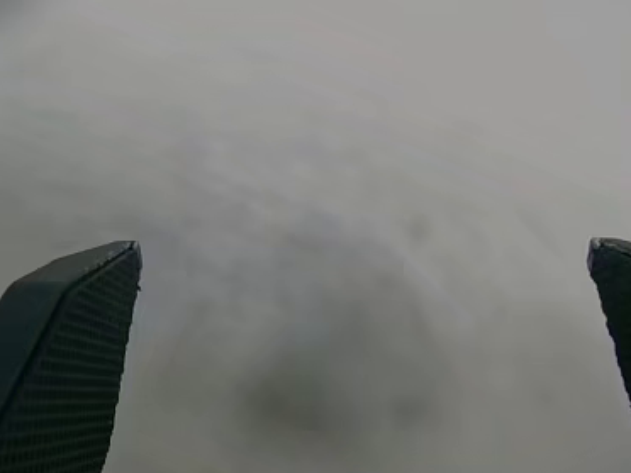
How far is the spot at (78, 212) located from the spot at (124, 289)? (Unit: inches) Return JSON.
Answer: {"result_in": 2.7}
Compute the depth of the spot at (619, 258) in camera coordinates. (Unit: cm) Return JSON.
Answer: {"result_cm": 9.7}
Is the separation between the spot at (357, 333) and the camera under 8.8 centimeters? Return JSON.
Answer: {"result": false}
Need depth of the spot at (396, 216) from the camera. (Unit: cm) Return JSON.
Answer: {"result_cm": 16.9}
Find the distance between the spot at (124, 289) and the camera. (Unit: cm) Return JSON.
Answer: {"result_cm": 9.5}
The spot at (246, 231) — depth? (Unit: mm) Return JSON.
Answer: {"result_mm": 161}
